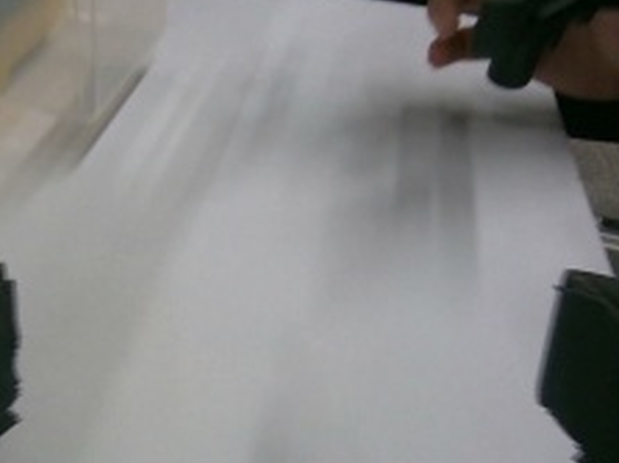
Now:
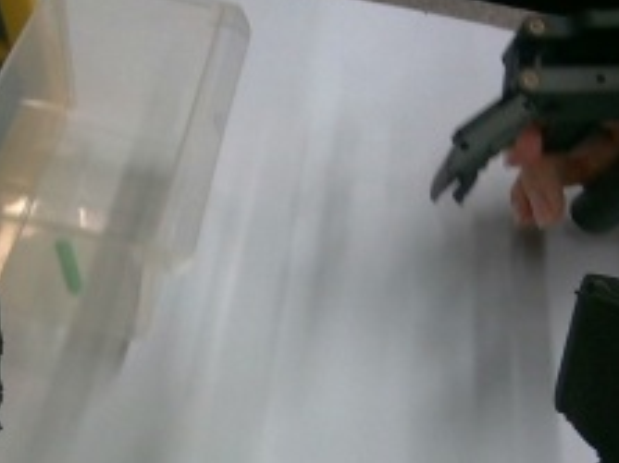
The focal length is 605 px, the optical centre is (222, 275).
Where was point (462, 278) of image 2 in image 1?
[391, 136]
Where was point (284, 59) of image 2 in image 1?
[249, 15]
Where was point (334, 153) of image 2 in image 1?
[284, 63]
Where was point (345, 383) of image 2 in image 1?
[275, 187]
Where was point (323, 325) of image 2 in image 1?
[260, 153]
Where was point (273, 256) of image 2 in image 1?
[221, 113]
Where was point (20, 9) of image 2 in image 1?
out of view
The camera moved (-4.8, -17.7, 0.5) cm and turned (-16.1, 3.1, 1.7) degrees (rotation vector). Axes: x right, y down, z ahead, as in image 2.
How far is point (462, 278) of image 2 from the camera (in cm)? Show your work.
Same point in image 1: (391, 136)
Lens distortion: small
Corrected for the turn = (391, 136) rotated by (16.1, -3.1, -1.7) degrees = (366, -63)
Parallax in y = -63 - 278 = -341 px
Pixels from centre = -63 - 275 = -338 px
Depth = (focal length * move down - pixels from centre * move ahead) / parallax = (605 * (-17.7) - (-338) * 0.5) / (-341) = (-10708.5 - (-169)) / (-341) = -10539.5 / (-341) = 30.9 cm
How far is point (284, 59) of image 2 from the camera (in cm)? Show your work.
Same point in image 1: (249, 15)
Lens distortion: small
Corrected for the turn = (249, 15) rotated by (16.1, -3.1, -1.7) degrees = (206, -221)
Parallax in y = -221 - 59 = -280 px
Pixels from centre = -221 - 275 = -496 px
Depth = (focal length * move down - pixels from centre * move ahead) / parallax = (605 * (-17.7) - (-496) * 0.5) / (-280) = (-10708.5 - (-248)) / (-280) = -10460.5 / (-280) = 37.4 cm
